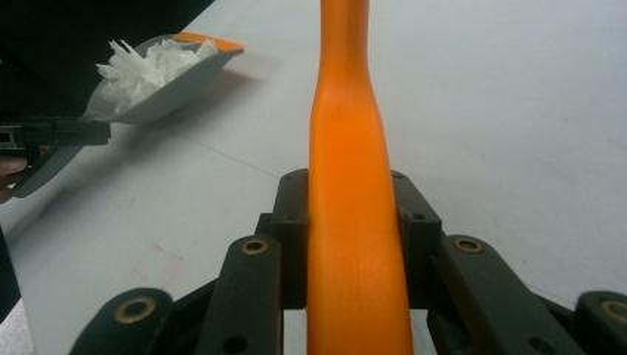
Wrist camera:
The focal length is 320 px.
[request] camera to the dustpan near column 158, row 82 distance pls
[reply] 12.4 inches or so.
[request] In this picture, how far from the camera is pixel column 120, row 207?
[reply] Close to 11.9 inches.
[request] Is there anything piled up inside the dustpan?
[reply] Yes, white scraps
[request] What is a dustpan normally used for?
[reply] Collecting swept-up dirt or debris
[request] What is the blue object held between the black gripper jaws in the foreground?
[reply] The object between the jaws is orange, not blue, and looks like a long handle.
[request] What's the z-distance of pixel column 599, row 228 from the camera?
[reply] Maybe 5.5 inches.
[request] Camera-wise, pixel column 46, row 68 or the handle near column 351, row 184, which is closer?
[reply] It's the handle near column 351, row 184.
